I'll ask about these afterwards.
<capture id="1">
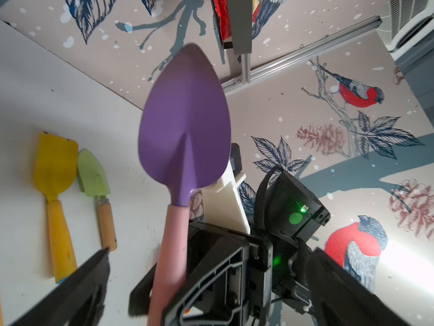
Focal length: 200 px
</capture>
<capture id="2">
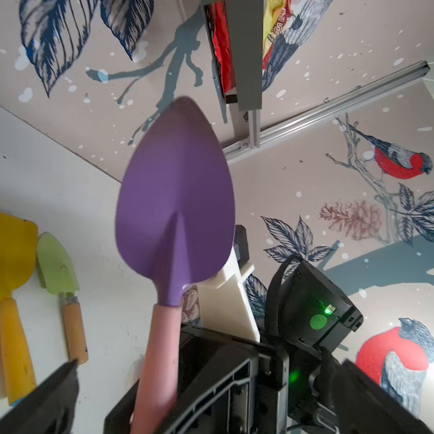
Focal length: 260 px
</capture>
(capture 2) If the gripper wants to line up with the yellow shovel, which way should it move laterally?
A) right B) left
B
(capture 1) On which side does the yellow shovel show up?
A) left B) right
A
